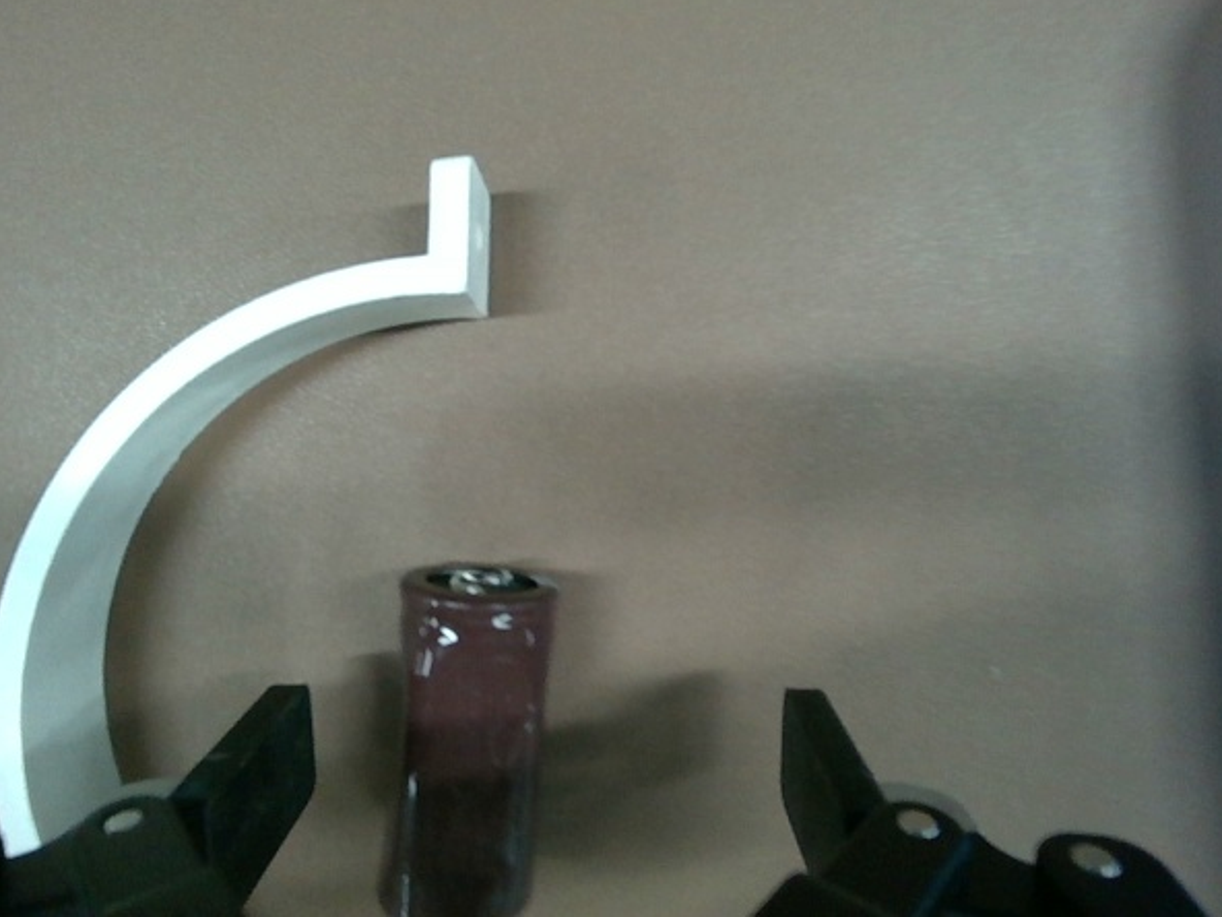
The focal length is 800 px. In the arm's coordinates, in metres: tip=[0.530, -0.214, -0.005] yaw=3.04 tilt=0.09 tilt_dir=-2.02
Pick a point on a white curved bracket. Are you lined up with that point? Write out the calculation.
White curved bracket: pixel (157, 463)
Where the gripper would land: (546, 732)
Error right in the image ≈ -0.074 m
Error up in the image ≈ 0.057 m
Image right, in the arm's axes = (cos(yaw), sin(yaw)) = (cos(3.04), sin(3.04)) = (-0.995, 0.101)
Image up, in the arm's axes = (-sin(yaw), cos(yaw)) = (-0.101, -0.995)
Move = error right × image right + error up × image up = -0.074 × (-0.995, 0.101) + 0.057 × (-0.101, -0.995) = (0.068, -0.064) m
Goal = tip + move = (0.530, -0.214) + (0.068, -0.064) = (0.598, -0.278) m
Distance to move = √(0.068² + (-0.064)²) = 0.093 m
Lined up (within 0.02 m)? 0.093 ≥ 0.02, so no
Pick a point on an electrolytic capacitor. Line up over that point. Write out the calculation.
Electrolytic capacitor: pixel (473, 732)
Where the gripper would land: (546, 732)
Error right in the image ≈ -0.012 m
Error up in the image ≈ 0.009 m
Image right, in the arm's axes = (cos(yaw), sin(yaw)) = (cos(3.04), sin(3.04)) = (-0.995, 0.101)
Image up, in the arm's axes = (-sin(yaw), cos(yaw)) = (-0.101, -0.995)
Move = error right × image right + error up × image up = -0.012 × (-0.995, 0.101) + 0.009 × (-0.101, -0.995) = (0.011, -0.010) m
Goal = tip + move = (0.530, -0.214) + (0.011, -0.010) = (0.541, -0.224) m
Distance to move = √(0.011² + (-0.010)²) = 0.015 m
Lined up before the move (within 0.02 m)? 0.015 < 0.02, so yes
